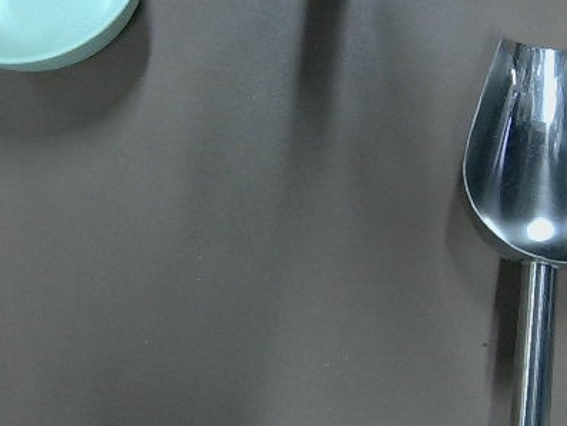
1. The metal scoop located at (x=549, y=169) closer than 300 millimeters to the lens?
No
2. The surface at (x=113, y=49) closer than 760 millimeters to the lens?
Yes
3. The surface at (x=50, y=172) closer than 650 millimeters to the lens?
Yes
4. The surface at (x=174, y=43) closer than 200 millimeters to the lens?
No
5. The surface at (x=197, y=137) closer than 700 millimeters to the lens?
Yes
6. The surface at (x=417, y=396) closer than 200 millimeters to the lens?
No
